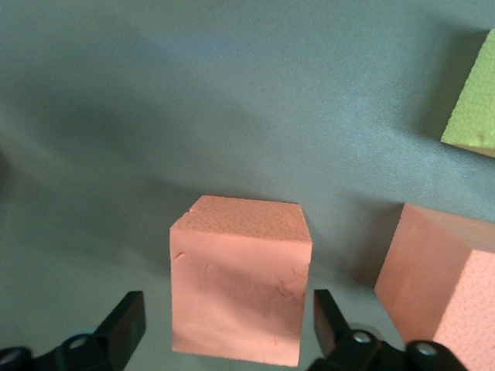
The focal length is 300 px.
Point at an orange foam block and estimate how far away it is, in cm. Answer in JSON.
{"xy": [241, 251], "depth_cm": 11.9}
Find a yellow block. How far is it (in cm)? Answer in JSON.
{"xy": [469, 131], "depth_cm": 14.0}
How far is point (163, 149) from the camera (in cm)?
17.6
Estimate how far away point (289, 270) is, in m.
0.119
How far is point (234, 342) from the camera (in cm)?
12.9
